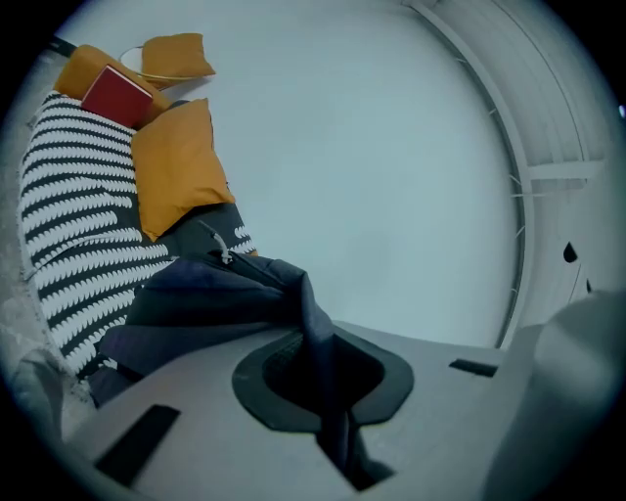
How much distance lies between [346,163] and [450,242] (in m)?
0.765

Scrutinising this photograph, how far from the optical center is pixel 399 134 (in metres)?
0.578

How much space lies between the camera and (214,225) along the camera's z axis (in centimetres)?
55.2

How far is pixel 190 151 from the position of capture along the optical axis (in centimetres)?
36.0

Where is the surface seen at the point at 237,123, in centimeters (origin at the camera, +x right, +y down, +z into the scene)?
(-36.4, -59.6, 53.0)

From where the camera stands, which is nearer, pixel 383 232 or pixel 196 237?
pixel 196 237

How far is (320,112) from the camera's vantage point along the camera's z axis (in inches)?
21.36

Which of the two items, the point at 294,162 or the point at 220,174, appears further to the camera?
the point at 294,162

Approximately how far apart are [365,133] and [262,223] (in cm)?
64.6

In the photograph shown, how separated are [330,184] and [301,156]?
180 millimetres

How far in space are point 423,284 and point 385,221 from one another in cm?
46.2

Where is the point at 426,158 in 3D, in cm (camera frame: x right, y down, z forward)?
(60.7, -49.0, 60.6)

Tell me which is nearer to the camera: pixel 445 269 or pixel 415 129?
pixel 415 129

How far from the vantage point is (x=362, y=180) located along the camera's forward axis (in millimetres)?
625

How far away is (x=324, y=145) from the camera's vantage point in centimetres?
58.2

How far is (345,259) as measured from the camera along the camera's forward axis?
2.280 ft

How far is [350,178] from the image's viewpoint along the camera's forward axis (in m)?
0.621

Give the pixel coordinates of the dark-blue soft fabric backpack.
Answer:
(196, 303)
